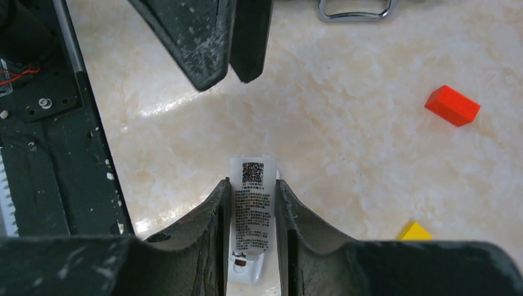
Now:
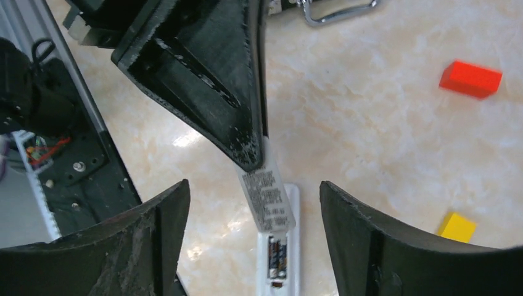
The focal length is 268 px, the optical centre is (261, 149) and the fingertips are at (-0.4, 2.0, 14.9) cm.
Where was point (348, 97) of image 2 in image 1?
[343, 96]
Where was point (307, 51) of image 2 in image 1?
[313, 43]
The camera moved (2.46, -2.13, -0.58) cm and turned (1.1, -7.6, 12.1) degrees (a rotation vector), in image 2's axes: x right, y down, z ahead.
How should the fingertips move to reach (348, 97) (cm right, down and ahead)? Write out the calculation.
In image 1: (343, 96)
Lens distortion: small
Corrected for the turn = (343, 96) rotated by (-1.1, 7.6, -12.1) degrees = (370, 78)
Disparity in x = 370 − 348 = 22 px
Pixels from centre = 370 − 261 = 109 px
Depth = (focal length × move right − pixels from centre × move ahead) ÷ disparity = (268 × 2.46 − 109 × (-0.58)) ÷ 22 = (659.28 − (-63.22)) ÷ 22 = 722.5 ÷ 22 = 32.8 cm
Right of the camera = (x − centre x) × depth ÷ focal length = (348 − 261) × 32.8 ÷ 268 = 10.6 cm
Down from the camera = (y − centre y) × depth ÷ focal length = (97 − 149) × 32.8 ÷ 268 = -6.4 cm
Offset = (right, down, depth) − fingertips = (10.6, -6.4, 32.8) − (-0.4, 2.0, 14.9) = (11.0, -8.4, 17.9) cm
Would closing now pinch that exact spot? no
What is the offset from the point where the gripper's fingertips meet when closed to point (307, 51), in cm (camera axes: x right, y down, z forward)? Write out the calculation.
In image 1: (313, 43)
Lens distortion: small
Corrected for the turn = (313, 43) rotated by (-1.1, 7.6, -12.1) degrees = (326, 33)
Disparity in x = 326 − 307 = 19 px
Pixels from centre = 326 − 261 = 65 px
Depth = (focal length × move right − pixels from centre × move ahead) ÷ disparity = (268 × 2.46 − 65 × (-0.58)) ÷ 19 = (659.28 − (-37.7)) ÷ 19 = 696.98 ÷ 19 = 36.7 cm
Right of the camera ≈ 6.3 cm
Down from the camera ≈ -13.6 cm
Offset = (right, down, depth) − fingertips = (6.3, -13.6, 36.7) − (-0.4, 2.0, 14.9) = (6.7, -15.6, 21.8) cm
Would closing now pinch that exact spot? no
